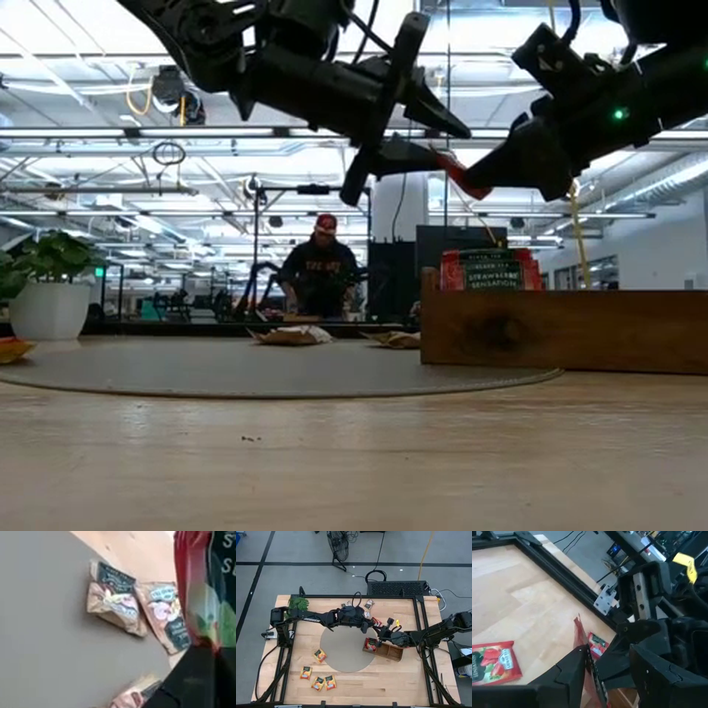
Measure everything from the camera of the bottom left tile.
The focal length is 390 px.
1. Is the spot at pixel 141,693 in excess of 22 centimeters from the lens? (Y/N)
Y
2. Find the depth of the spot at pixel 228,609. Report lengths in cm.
Approximately 10.8 centimeters
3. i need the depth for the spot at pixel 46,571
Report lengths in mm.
Approximately 350 millimeters
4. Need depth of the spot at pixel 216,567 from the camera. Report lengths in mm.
Approximately 108 millimeters
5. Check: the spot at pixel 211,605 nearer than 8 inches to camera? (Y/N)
Y
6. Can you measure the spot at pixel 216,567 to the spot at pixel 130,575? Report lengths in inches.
Approximately 10.9 inches
